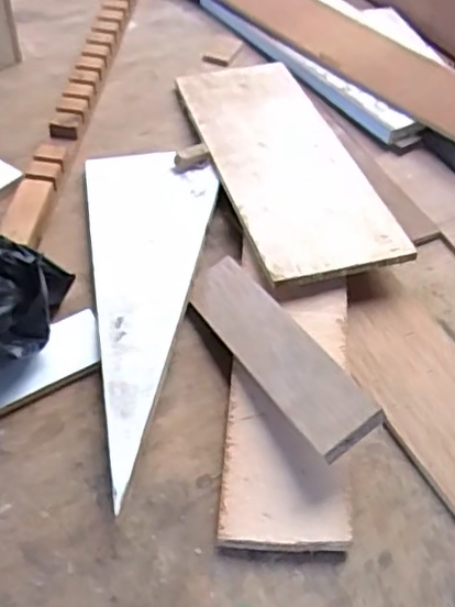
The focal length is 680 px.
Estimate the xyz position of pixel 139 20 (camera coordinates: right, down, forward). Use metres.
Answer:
(-0.139, -0.447, 1.140)

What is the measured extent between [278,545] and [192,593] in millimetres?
81

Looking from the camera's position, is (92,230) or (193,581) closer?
(193,581)

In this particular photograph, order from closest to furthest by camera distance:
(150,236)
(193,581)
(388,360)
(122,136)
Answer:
1. (193,581)
2. (388,360)
3. (150,236)
4. (122,136)

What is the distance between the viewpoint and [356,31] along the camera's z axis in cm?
111.9

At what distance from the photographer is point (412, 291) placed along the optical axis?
781 mm

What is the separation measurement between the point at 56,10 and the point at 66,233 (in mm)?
587

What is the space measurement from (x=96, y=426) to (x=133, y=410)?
66 mm

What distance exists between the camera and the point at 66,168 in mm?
888

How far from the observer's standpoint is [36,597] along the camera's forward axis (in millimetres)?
546

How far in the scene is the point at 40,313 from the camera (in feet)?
2.153

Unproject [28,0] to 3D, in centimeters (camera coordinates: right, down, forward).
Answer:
(-33.8, -51.2, 123.2)

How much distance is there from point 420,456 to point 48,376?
0.369 m

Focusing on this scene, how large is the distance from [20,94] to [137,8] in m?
0.272

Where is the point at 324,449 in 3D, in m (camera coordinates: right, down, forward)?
(0.081, 0.121, 0.556)

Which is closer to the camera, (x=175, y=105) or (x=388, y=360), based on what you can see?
(x=388, y=360)

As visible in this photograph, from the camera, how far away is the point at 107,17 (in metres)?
1.133

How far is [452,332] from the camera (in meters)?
0.748

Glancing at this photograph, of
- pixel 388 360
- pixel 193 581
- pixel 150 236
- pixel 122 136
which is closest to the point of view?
pixel 193 581

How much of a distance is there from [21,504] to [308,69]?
2.424 feet

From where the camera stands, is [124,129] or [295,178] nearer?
[295,178]

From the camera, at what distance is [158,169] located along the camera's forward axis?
88.2 cm

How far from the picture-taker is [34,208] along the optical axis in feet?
2.762
